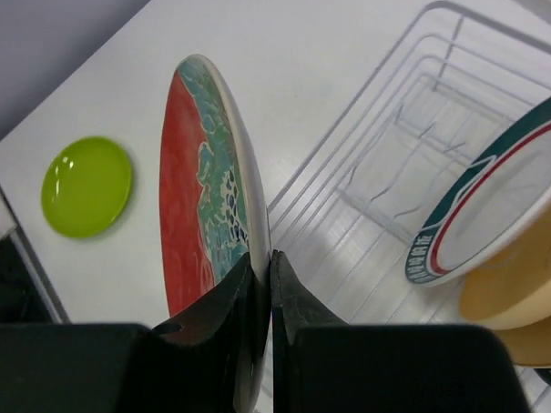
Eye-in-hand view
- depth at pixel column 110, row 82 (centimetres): 56
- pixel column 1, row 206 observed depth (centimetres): 56
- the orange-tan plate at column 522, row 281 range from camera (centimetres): 23
